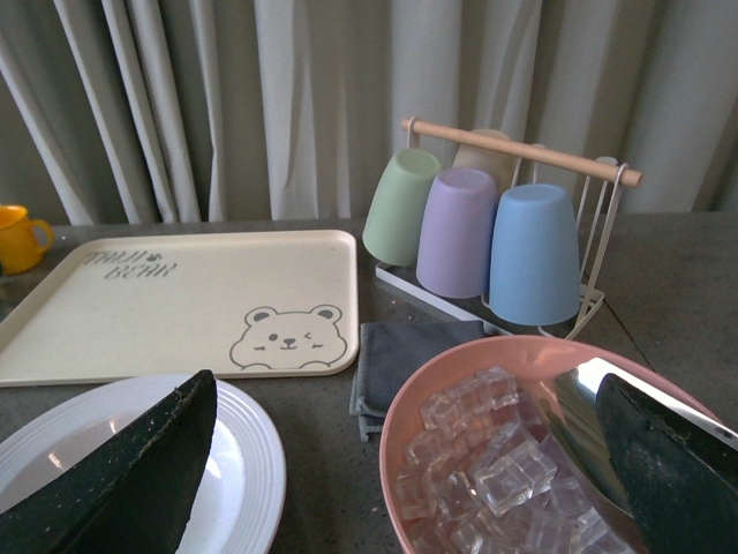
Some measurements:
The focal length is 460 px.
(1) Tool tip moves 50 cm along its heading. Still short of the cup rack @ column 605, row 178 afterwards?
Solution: No
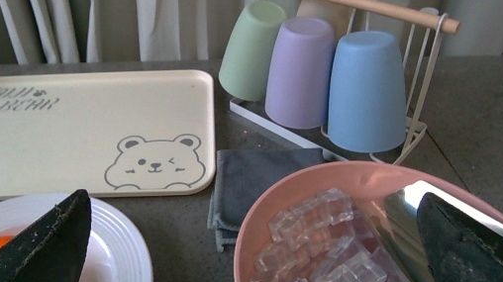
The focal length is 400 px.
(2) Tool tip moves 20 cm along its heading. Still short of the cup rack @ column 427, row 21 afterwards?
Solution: Yes
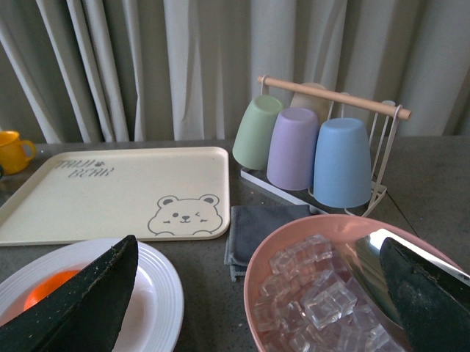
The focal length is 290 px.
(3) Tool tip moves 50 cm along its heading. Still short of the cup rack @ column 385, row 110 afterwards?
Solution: No
